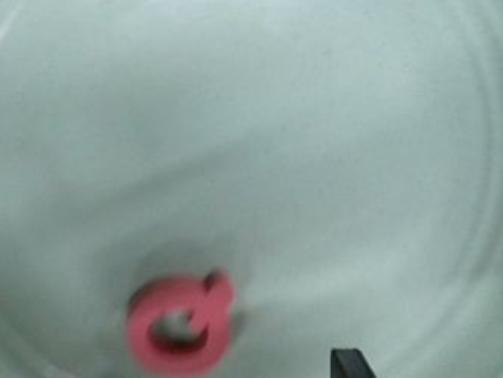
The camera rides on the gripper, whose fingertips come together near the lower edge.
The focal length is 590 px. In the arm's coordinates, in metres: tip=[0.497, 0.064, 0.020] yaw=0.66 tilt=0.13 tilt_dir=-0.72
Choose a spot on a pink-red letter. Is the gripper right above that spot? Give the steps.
Pink-red letter: at (183, 325)
Spot straight below the gripper: (158, 328)
Offset right in the picture ≈ 0.007 m
Offset up in the picture ≈ -0.002 m
Picture right, in the arm's axes = (cos(yaw), sin(yaw)) = (cos(0.66), sin(0.66)) = (0.790, 0.613)
Picture up, in the arm's axes = (-sin(yaw), cos(yaw)) = (-0.613, 0.790)
Move = offset right × picture right + offset up × picture up = 0.007 × (0.790, 0.613) + (-0.002) × (-0.613, 0.790) = (0.007, 0.003) m
New position = tip + move = (0.497, 0.064) + (0.007, 0.003) = (0.504, 0.067) m
Distance to move = √(0.007² + 0.003²) = 0.008 m
Lined up (within 0.02 m)? 0.008 < 0.02, so yes
